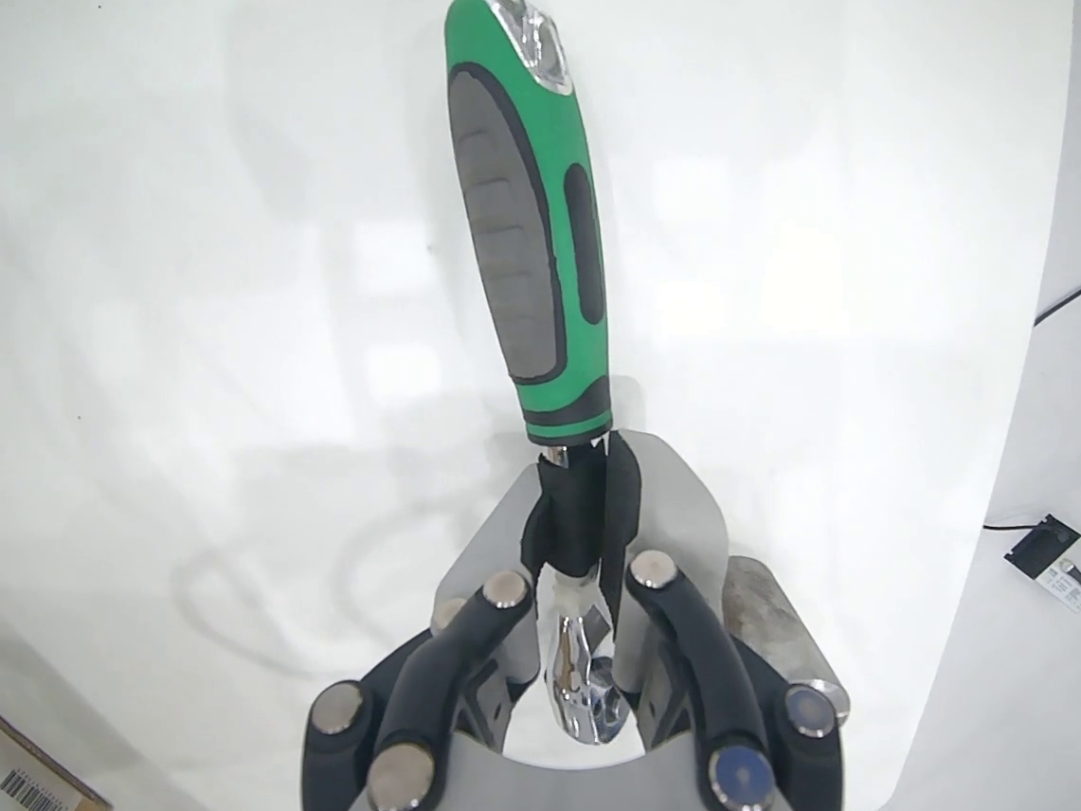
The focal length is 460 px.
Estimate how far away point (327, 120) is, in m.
0.098
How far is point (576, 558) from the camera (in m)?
0.112
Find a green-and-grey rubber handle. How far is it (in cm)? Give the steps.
Pixel: (527, 230)
Edges: (469, 227), (595, 199)
Size in pixels = √((595 − 469)² + (227 − 199)²) = 129 px
Actual size ≈ 2.6 cm
Distance from the camera = focal length × actual size ÷ size in pixels = 460 × 2.6 ÷ 129 = 9.3 cm
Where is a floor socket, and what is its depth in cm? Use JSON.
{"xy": [1061, 568], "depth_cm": 89.8}
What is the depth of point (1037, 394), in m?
0.786
